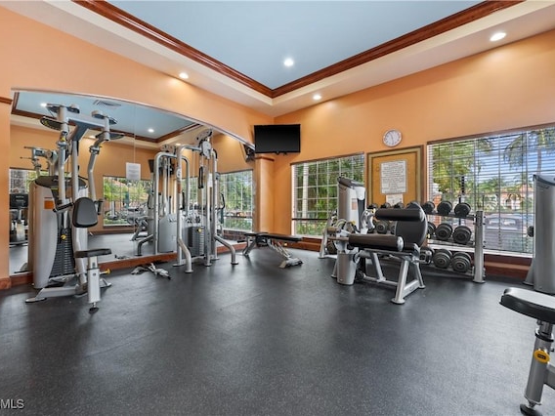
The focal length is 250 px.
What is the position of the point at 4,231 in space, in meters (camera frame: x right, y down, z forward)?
(-3.16, 0.28, 2.82)

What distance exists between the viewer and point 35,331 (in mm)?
1889

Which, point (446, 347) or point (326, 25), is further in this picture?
point (326, 25)

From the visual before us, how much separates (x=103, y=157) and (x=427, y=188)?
18.0 feet

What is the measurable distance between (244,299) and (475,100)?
448 cm

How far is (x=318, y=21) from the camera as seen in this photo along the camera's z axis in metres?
3.62

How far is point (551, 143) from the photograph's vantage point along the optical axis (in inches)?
138

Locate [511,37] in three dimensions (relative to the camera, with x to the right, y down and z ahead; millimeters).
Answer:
(3233, -2361, 3613)

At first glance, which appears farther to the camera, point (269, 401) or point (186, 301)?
point (186, 301)

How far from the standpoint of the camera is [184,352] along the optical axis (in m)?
1.66

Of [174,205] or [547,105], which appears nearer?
[547,105]

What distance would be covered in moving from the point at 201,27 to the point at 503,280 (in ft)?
18.0

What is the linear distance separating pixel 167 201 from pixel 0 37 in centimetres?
301

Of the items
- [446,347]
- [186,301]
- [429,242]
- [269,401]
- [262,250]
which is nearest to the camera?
[269,401]

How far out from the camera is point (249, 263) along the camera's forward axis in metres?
4.45

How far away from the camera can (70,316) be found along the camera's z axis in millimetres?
2157

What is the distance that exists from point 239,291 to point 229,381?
1534 millimetres

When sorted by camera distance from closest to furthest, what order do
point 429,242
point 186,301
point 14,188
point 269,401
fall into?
point 269,401
point 186,301
point 14,188
point 429,242

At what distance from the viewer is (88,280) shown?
228 cm

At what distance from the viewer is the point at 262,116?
638cm

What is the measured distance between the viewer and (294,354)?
166 centimetres

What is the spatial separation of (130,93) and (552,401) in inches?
209

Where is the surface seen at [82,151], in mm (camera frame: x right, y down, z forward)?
(-2666, -764, 3361)
